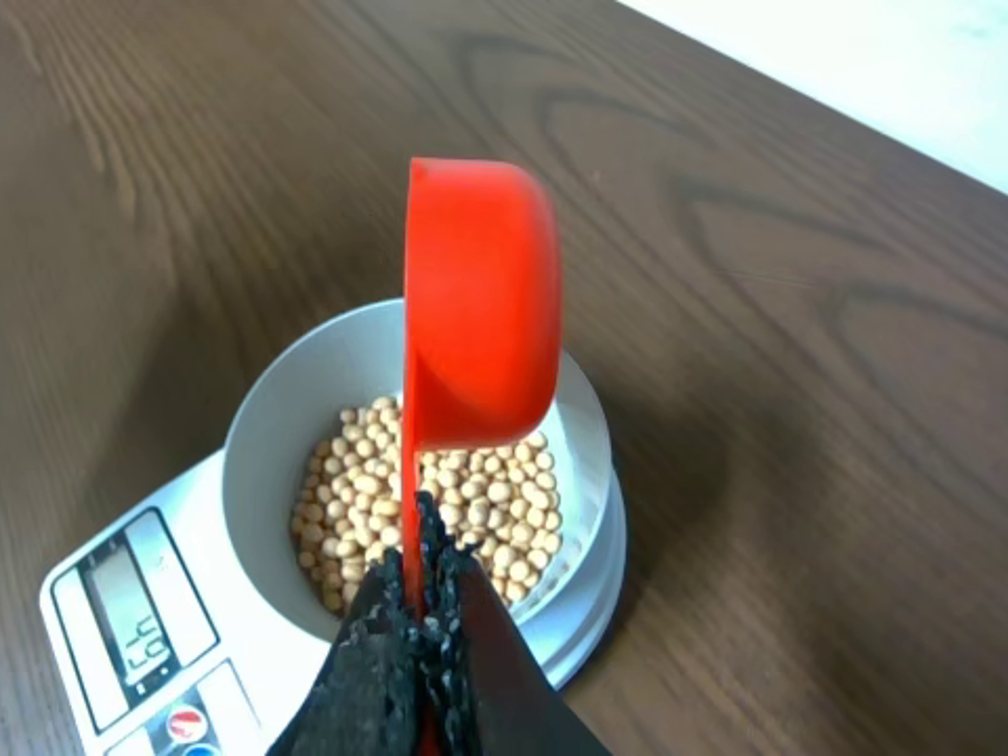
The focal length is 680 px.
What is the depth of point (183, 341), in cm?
35.6
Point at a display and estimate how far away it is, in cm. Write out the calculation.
Position in the image: (124, 601)
Opposite edges: (111, 555), (148, 671)
Span in pixels = sqrt((148 - 111)^2 + (671 - 555)^2) = 122 px
Real span ≈ 5.0 cm
Depth = focal length * real span / span in pixels = 680 * 5.0 / 122 = 27.9 cm
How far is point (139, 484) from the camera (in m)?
0.314
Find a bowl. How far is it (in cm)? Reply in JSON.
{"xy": [339, 368], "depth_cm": 24.7}
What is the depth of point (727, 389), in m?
0.290
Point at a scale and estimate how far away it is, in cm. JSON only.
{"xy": [185, 662], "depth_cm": 24.9}
